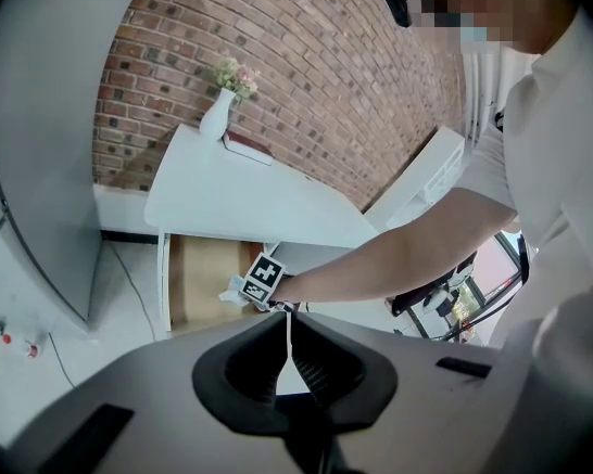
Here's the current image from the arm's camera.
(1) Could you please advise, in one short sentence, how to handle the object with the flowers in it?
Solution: Please hold it gently around its body and keep it upright so that it doesn't tip over.
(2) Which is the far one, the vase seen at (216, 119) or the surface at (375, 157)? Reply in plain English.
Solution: Depth comparison of the vase seen at (216, 119) and the surface at (375, 157): the farther is the surface at (375, 157).
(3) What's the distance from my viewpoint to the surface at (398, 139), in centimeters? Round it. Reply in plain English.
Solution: The distance from the camera to the surface at (398, 139) comes out to 113 centimeters.
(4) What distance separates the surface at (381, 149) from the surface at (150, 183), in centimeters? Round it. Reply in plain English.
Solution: Between the surface at (381, 149) and the surface at (150, 183), the distance is 156 centimeters.
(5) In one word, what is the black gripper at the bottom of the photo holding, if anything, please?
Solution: Nothing
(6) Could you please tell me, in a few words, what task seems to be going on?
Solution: Handling something at an open drawer
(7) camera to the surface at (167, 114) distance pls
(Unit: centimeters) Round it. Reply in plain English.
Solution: The surface at (167, 114) appears at a camera distance of 45 centimeters.
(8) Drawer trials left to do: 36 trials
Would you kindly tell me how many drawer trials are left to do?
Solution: There are 36 trials left to do.
